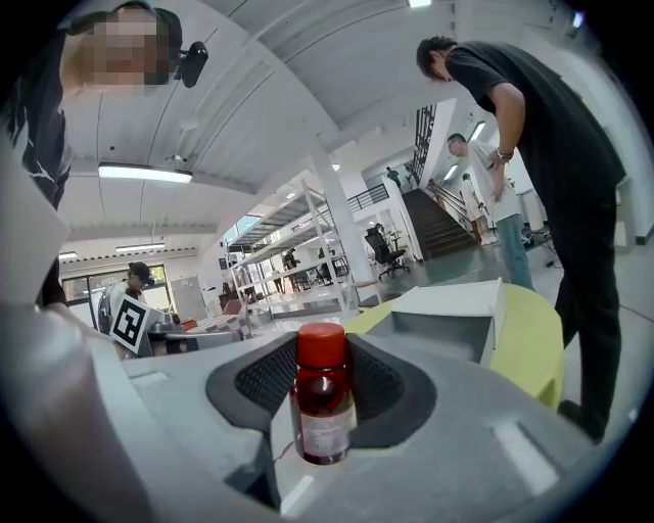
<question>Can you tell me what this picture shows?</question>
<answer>A gripper holds a small red-capped bottle in a bright, open indoor workspace, with several people standing around and a staircase in the background.</answer>
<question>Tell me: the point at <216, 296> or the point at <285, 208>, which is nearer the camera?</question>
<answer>the point at <285, 208></answer>
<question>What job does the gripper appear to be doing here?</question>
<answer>Gripping a small bottle</answer>
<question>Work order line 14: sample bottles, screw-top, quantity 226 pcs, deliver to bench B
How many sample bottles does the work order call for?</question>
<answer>226 pcs</answer>
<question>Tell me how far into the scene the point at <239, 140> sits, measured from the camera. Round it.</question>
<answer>1.6 m</answer>
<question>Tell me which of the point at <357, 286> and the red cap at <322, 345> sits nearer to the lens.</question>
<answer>the red cap at <322, 345></answer>
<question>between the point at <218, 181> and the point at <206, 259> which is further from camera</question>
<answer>the point at <206, 259></answer>
